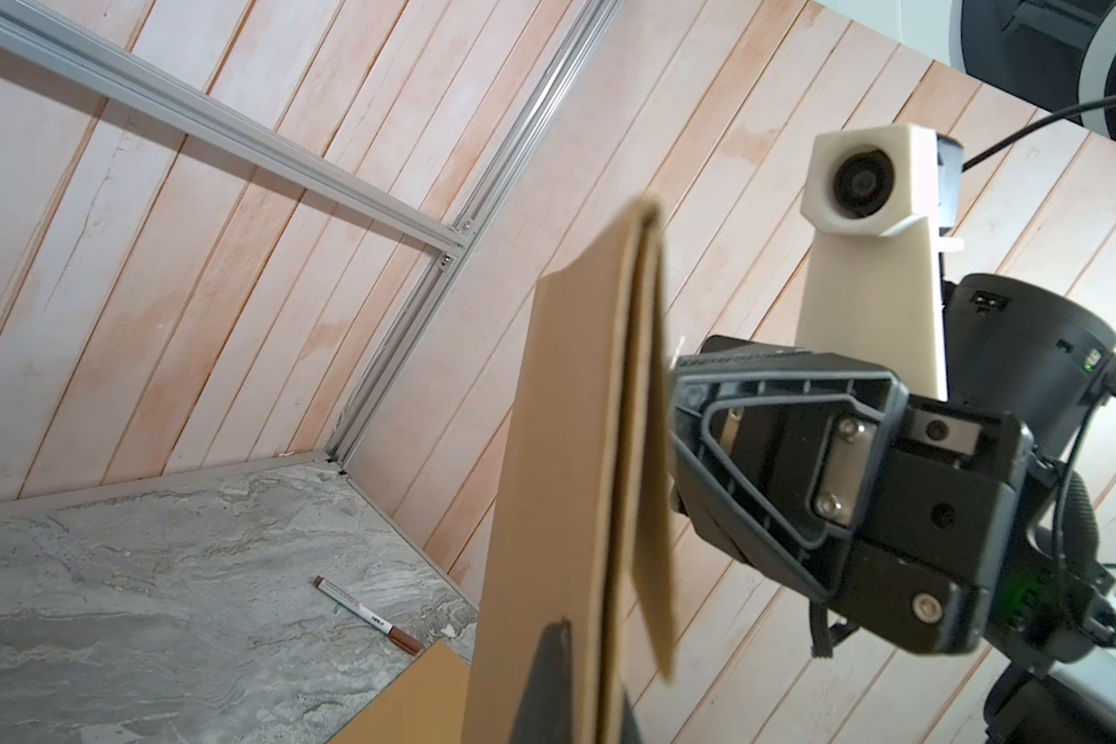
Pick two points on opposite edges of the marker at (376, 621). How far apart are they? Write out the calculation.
True span ≈ 13.9 cm
Opposite edges: (314, 580), (420, 651)
Span in pixels = sqrt((420 - 314)^2 + (651 - 580)^2) = 128 px
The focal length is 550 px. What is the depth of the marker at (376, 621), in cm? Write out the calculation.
Distance from the camera = focal length * true span / span in pixels = 550 * 13.9 / 128 = 59.7 cm
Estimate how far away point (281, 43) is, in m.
0.512
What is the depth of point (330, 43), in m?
0.551
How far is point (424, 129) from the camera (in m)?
0.712
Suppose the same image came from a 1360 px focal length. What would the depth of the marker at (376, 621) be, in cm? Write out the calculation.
Distance from the camera = focal length * true span / span in pixels = 1360 * 13.9 / 128 = 147.7 cm
